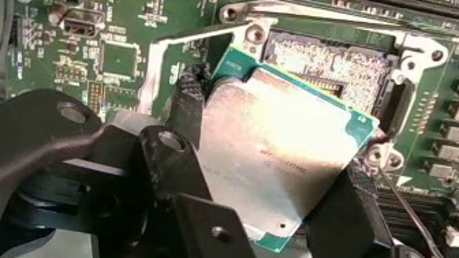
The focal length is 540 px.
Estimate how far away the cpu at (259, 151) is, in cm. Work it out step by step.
True size ≈ 4.0 cm
Edges: (202, 121), (328, 187)
Size in pixels = sqrt((328 - 202)^2 + (187 - 121)^2) = 142 px
Distance = focal length * true size / size in pixels = 540 * 4.0 / 142 = 15.2 cm
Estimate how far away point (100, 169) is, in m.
0.110
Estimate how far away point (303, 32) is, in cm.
23.4
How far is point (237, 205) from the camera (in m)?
0.152
